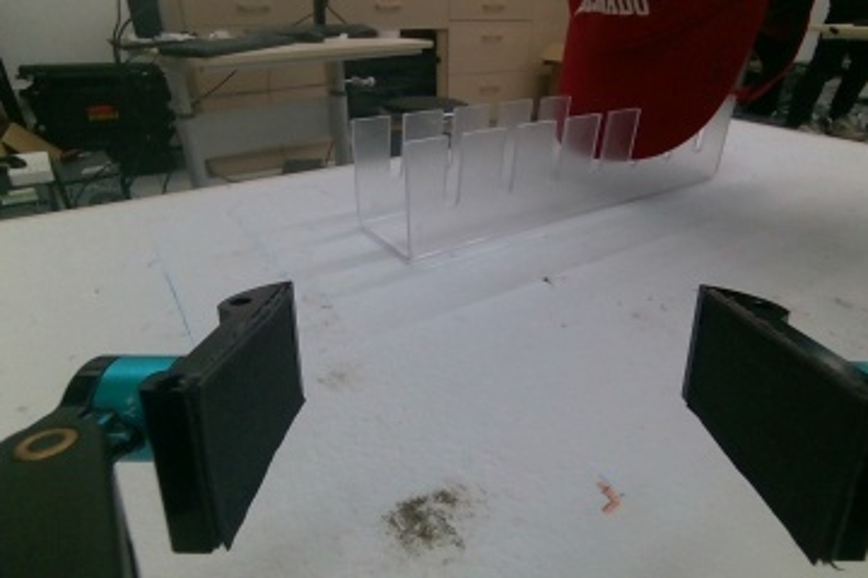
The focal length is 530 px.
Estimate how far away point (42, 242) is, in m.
0.32
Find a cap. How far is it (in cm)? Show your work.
Pixel: (657, 54)
Edges: (562, 79), (739, 79)
Span in the image = 739 - 562 = 177 px
Actual span ≈ 11.6 cm
Distance from the camera = focal length · actual span / span in the image = 530 · 11.6 / 177 = 34.7 cm
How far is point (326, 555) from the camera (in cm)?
14.4
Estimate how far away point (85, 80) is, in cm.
215.7
